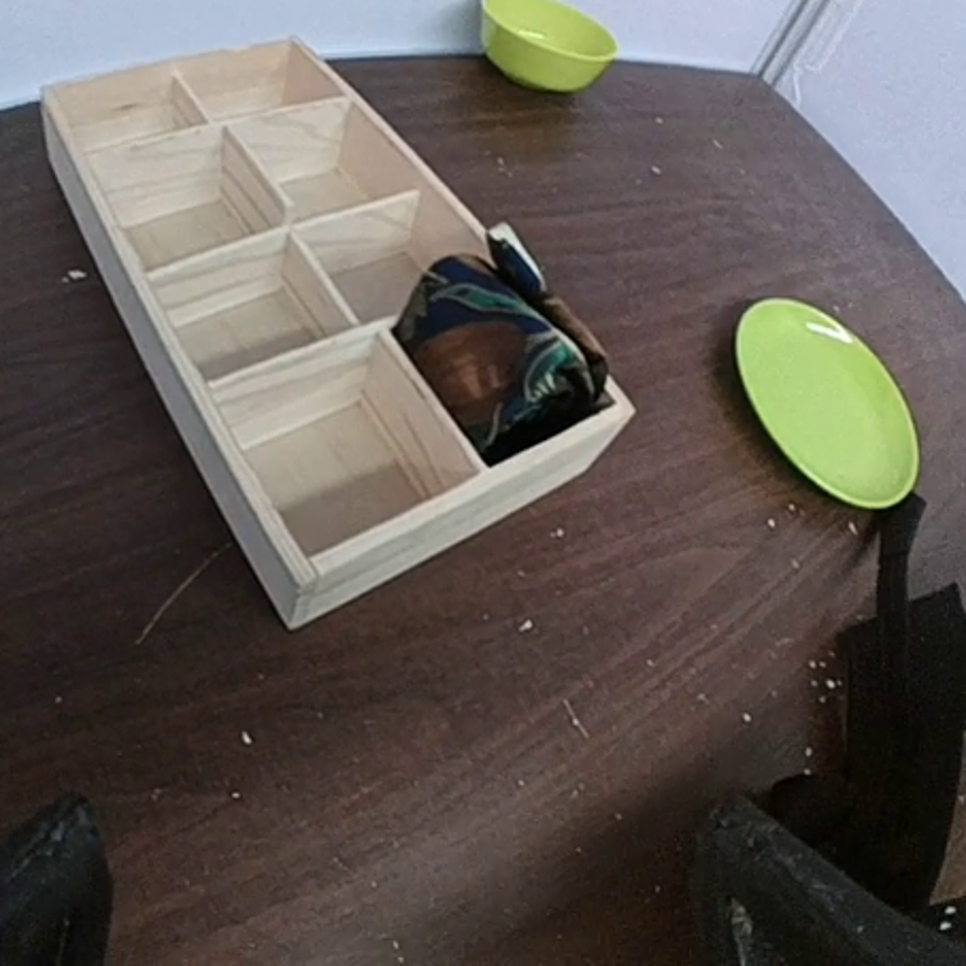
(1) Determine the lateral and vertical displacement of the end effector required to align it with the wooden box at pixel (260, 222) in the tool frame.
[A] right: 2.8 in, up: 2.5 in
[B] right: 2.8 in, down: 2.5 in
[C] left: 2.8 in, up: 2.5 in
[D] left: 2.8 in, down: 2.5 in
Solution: C
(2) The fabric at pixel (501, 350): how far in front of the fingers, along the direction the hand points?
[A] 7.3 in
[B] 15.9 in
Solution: A
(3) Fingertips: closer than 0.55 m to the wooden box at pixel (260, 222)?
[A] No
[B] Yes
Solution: B
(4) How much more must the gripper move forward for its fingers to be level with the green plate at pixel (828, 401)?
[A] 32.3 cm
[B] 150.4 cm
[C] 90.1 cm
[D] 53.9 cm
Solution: A
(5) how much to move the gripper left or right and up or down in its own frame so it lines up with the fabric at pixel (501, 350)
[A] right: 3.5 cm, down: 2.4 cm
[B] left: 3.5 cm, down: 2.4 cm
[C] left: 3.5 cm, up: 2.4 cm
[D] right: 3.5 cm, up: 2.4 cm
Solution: D
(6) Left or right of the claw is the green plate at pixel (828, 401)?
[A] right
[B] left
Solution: A
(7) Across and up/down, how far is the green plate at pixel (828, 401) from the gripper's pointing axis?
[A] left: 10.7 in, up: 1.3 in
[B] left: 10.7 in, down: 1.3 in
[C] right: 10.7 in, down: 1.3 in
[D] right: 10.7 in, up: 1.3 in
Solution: C
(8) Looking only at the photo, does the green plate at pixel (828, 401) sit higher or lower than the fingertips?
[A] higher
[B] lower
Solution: A
